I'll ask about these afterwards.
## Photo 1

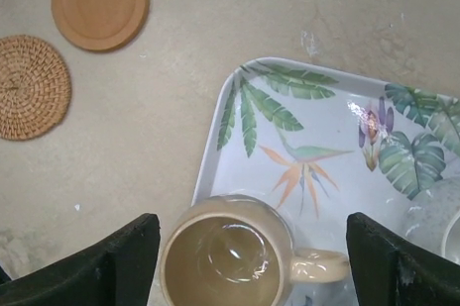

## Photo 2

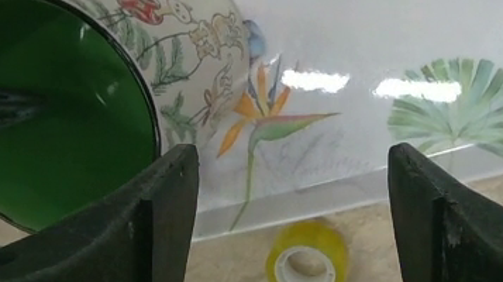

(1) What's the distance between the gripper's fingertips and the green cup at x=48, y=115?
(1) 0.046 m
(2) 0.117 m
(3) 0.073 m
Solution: 2
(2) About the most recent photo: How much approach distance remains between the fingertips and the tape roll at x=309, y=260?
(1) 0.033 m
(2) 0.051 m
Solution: 2
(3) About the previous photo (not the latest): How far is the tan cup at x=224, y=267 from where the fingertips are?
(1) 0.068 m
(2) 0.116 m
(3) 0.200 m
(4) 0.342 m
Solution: 3
